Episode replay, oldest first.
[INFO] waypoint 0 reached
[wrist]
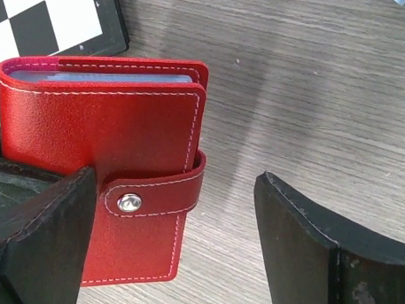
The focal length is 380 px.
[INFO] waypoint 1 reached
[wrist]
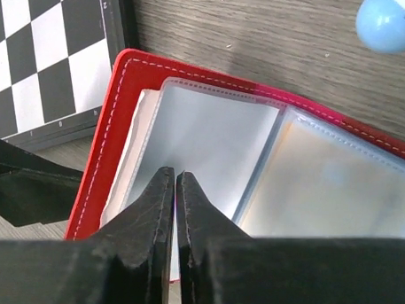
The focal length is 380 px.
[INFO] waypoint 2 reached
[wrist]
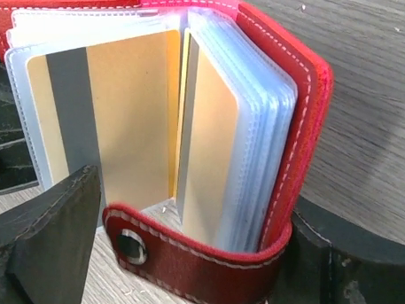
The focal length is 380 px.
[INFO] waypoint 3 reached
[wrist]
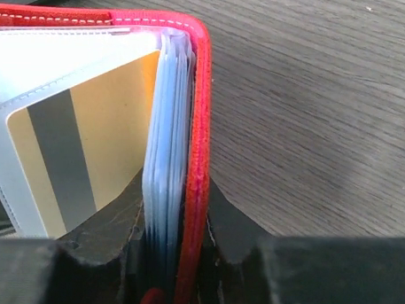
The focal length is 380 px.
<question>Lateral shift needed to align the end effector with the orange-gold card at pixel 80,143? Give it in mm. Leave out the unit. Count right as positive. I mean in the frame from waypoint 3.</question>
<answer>-29</answer>
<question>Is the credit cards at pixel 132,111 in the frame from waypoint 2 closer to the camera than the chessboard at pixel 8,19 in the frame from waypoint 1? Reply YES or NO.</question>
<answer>YES.</answer>
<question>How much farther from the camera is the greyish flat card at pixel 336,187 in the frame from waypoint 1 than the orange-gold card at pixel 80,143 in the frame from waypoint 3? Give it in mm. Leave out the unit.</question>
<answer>23</answer>
